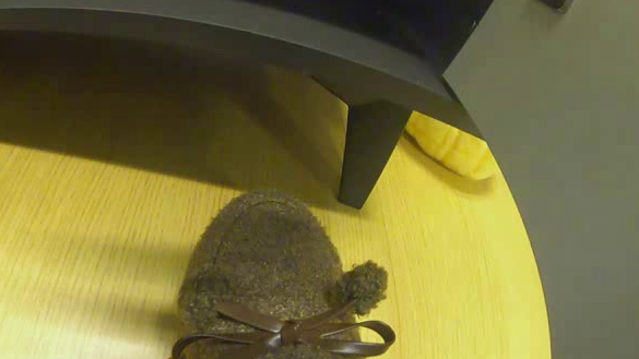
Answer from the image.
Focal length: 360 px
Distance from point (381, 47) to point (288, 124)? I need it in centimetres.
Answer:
Roughly 13.2cm
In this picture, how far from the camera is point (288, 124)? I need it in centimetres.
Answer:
Roughly 28.5cm
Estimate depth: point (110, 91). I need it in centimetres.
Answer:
Roughly 22.8cm
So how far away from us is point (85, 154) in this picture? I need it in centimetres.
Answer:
Roughly 18.2cm
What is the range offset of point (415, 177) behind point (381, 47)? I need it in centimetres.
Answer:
Roughly 15.2cm
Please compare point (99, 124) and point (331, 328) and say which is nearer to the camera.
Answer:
Point (331, 328)
